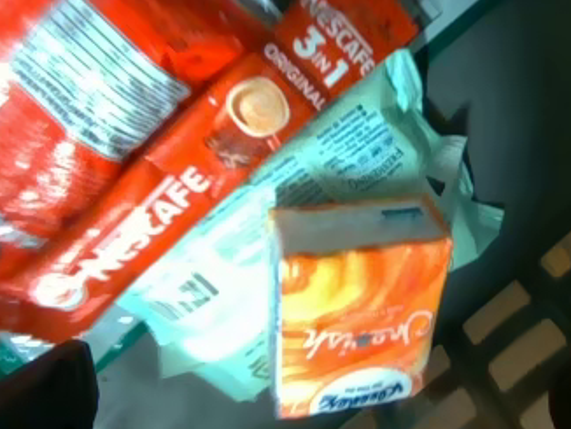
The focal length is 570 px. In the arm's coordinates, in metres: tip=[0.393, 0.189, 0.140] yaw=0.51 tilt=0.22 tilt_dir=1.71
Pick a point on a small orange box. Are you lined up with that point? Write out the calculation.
Small orange box: pixel (365, 251)
Where the gripper would land: (298, 232)
Gap right in the image ≈ 0.018 m
Gap up in the image ≈ -0.003 m
Image right, in the arm's axes = (cos(yaw), sin(yaw)) = (cos(0.51), sin(0.51)) = (0.873, 0.488)
Image up, in the arm's axes = (-sin(yaw), cos(yaw)) = (-0.488, 0.873)
Move = gap right * image right + gap up * image up = 0.018 * (0.873, 0.488) + (-0.003) * (-0.488, 0.873) = (0.017, 0.006) m
Goal = tip + move = (0.393, 0.189) + (0.017, 0.006) = (0.410, 0.195) m
Distance to move = sqrt(0.017^2 + 0.006^2) = 0.018 m
Lined up (within 0.02 m)? 0.018 < 0.02, so yes
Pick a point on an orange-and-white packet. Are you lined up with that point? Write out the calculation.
Orange-and-white packet: pixel (345, 25)
Where the gripper would land: (298, 232)
Gap right in the image ≈ 0.014 m
Gap up in the image ≈ 0.058 m
Image right, in the arm's axes = (cos(yaw), sin(yaw)) = (cos(0.51), sin(0.51)) = (0.873, 0.488)
Image up, in the arm's axes = (-sin(yaw), cos(yaw)) = (-0.488, 0.873)
Move = gap right * image right + gap up * image up = 0.014 * (0.873, 0.488) + 0.058 * (-0.488, 0.873) = (-0.016, 0.057) m
Goal = tip + move = (0.393, 0.189) + (-0.016, 0.057) = (0.377, 0.246) m
Distance to move = sqrt((-0.016)^2 + 0.057^2) = 0.059 m
Lined up (within 0.02 m)? 0.059 >= 0.02, so no
